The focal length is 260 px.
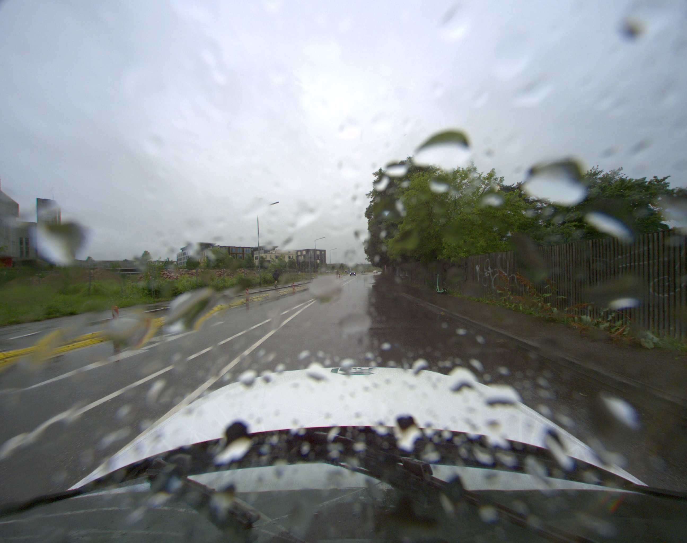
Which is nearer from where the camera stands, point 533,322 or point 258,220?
point 533,322

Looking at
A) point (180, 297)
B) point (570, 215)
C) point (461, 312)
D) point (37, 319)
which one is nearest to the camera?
point (461, 312)

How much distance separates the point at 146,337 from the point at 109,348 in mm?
751

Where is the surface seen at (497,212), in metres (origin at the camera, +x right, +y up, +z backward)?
(8.45, 3.21, -14.52)

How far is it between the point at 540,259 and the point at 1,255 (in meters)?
23.7

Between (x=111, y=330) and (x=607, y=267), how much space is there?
40.0 ft

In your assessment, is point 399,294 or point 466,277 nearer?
point 466,277

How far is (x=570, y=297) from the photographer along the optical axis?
6859mm

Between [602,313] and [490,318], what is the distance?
2.34 m

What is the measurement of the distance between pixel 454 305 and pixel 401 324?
12.8 ft

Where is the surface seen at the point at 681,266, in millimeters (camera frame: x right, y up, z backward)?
(5943, 58, -4582)

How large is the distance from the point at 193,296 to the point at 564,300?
19117 mm

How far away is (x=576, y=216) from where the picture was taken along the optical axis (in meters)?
46.1

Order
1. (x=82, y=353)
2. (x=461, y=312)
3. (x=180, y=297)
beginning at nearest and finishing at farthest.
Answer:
(x=82, y=353) < (x=461, y=312) < (x=180, y=297)

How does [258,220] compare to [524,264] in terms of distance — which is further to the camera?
[258,220]

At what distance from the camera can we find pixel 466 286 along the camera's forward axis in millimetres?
13064

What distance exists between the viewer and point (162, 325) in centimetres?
807

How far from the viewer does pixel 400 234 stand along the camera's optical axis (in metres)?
18.0

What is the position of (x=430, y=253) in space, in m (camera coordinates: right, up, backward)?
(5.58, 1.14, -17.53)

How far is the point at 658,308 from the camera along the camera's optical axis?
16.1 feet

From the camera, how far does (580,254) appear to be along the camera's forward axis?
656 centimetres

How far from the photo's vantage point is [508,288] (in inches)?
370

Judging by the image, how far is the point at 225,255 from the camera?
238 feet
